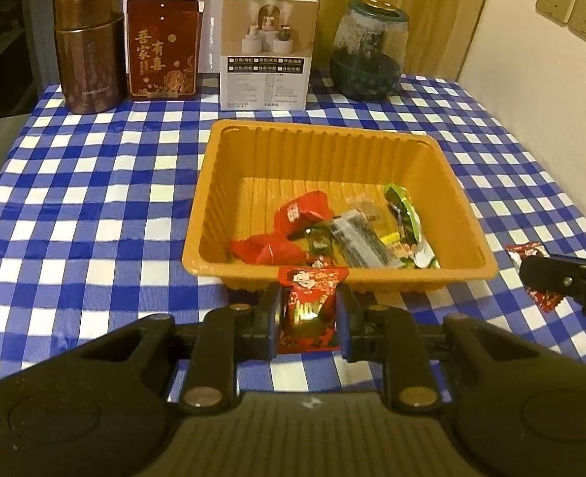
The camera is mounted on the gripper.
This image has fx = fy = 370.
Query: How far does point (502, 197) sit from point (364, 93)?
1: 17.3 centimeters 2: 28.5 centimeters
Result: 2: 28.5 centimeters
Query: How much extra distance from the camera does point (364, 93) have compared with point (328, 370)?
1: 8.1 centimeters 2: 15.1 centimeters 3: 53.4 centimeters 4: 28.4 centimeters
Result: 4: 28.4 centimeters
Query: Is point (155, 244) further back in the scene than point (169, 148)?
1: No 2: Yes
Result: 1: No
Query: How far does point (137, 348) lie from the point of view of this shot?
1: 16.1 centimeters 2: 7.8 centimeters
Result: 2: 7.8 centimeters
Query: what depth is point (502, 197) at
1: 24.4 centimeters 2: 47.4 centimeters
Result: 2: 47.4 centimeters
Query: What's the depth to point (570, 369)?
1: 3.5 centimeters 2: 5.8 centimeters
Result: 2: 5.8 centimeters
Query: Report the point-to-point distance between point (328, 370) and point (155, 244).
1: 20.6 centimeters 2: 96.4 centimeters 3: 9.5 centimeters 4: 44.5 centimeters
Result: 1: 20.6 centimeters
